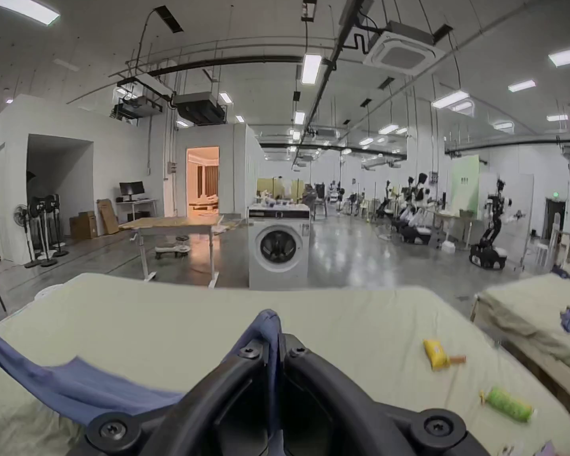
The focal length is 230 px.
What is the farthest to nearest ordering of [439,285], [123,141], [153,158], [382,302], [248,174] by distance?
[248,174], [153,158], [123,141], [439,285], [382,302]

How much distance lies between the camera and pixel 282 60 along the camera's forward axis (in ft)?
12.411

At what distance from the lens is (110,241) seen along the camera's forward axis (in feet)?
13.059

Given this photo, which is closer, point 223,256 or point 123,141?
point 223,256

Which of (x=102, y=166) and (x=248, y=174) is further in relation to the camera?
(x=248, y=174)

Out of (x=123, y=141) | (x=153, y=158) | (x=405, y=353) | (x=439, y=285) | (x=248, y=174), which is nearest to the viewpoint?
(x=405, y=353)

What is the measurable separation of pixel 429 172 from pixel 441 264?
4187 mm

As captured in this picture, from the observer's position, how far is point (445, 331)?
0.642m

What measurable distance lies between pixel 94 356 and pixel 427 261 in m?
4.207

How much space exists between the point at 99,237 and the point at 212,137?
4.491 metres

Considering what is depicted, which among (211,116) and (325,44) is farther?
(211,116)

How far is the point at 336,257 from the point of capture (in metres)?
3.557

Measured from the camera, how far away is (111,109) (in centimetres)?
460.1

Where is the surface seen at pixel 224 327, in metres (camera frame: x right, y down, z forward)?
(-0.207, 0.341, 0.709)

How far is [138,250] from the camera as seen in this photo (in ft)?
11.339

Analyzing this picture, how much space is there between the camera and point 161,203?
6.149 meters

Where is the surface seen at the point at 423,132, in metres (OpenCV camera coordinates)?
(4.385, -3.059, 5.940)

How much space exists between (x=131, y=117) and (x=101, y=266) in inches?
203.83

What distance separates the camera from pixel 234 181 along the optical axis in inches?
271.43

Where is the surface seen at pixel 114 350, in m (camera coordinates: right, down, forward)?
(-0.530, 0.375, 0.500)

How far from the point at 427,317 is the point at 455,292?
2.091 metres

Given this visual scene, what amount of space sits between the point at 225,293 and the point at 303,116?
742.0 centimetres

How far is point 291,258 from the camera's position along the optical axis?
224.5 centimetres
